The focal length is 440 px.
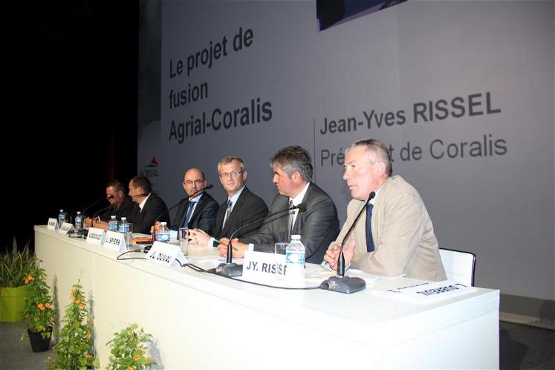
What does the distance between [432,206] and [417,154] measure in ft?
1.41

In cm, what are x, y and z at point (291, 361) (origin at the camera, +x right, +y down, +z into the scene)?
(4, 45, 112)

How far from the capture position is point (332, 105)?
4.26 meters

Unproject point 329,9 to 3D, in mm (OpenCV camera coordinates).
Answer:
(506, -1710, 4309)

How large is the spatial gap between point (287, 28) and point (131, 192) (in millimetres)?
2381

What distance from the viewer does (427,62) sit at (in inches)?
140

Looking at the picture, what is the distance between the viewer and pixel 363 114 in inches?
156

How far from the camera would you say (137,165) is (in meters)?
7.55

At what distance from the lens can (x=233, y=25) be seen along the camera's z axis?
18.0 ft

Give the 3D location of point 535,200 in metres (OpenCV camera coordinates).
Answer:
(1.78, 0.11, 3.06)

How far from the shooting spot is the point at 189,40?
6.23 meters

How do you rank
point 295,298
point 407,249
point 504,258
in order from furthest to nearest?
point 504,258 → point 407,249 → point 295,298

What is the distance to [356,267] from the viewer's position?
1.82m

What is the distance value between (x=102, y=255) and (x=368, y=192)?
4.56 feet

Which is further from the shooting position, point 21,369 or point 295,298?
point 21,369

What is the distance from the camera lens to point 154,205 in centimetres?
404

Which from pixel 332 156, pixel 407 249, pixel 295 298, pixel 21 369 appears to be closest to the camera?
pixel 295 298

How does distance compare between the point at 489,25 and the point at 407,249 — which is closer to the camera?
the point at 407,249

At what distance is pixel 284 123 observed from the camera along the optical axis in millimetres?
4762

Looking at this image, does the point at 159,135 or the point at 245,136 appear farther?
the point at 159,135

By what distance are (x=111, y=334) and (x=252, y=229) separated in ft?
3.73

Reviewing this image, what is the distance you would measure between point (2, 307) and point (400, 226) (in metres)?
3.46

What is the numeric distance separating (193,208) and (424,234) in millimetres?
2163
